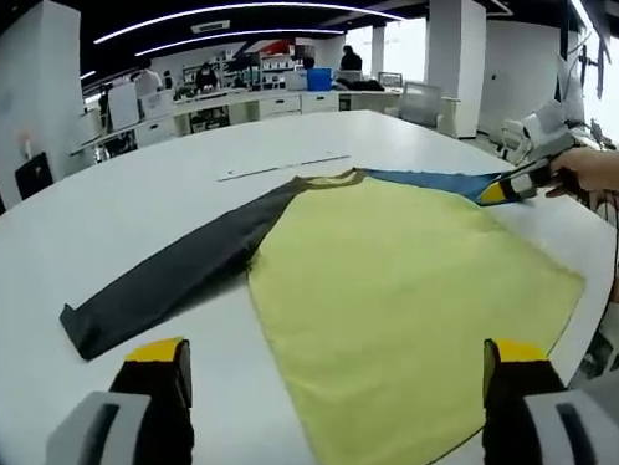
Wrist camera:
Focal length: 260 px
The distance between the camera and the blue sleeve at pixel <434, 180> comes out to 44 centimetres.
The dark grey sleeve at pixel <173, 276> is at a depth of 27 centimetres.
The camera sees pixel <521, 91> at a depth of 282 centimetres.
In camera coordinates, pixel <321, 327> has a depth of 21 centimetres.
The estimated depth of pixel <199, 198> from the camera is 44 centimetres.
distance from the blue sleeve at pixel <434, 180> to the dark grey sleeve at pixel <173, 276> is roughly 45 centimetres
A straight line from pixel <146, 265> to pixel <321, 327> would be 24 centimetres long.
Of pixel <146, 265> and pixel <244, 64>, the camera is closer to pixel <146, 265>.
